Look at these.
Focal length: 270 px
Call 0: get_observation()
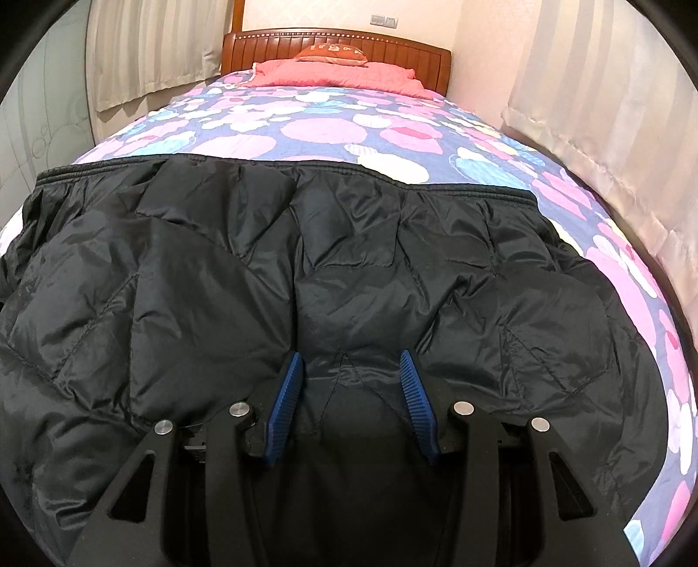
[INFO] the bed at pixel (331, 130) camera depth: 41.3cm.
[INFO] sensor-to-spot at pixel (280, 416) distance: 7.5cm.
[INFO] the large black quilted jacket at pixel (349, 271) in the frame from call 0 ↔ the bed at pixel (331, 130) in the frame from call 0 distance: 39.5cm.
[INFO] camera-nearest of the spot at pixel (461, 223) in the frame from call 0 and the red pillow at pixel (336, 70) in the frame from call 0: The spot at pixel (461, 223) in the frame from call 0.
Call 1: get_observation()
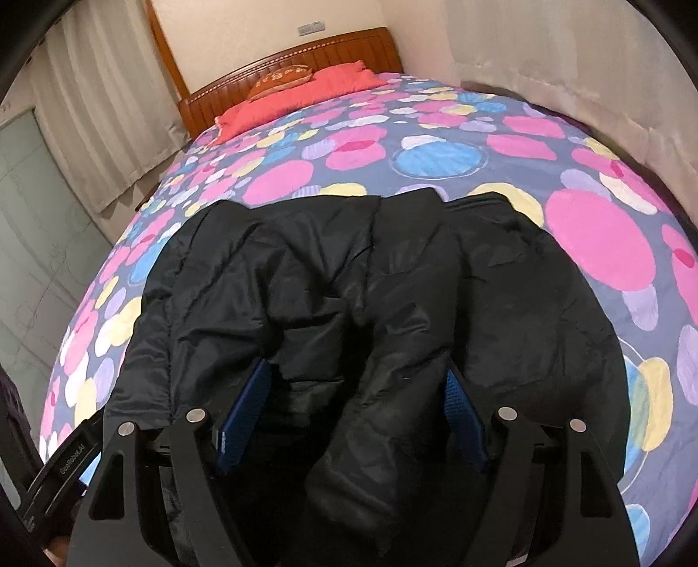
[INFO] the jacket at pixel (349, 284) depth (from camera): 13.6cm.
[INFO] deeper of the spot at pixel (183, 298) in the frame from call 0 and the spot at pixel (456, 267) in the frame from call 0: The spot at pixel (456, 267) in the frame from call 0.
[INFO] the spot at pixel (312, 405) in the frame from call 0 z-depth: 10.5cm.
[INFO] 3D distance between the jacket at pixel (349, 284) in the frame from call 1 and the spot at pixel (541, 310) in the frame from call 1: 11.3cm.
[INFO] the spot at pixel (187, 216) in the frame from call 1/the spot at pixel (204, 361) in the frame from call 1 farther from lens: The spot at pixel (187, 216) in the frame from call 1.
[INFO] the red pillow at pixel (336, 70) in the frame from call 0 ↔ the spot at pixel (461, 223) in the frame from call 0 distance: 127.2cm.
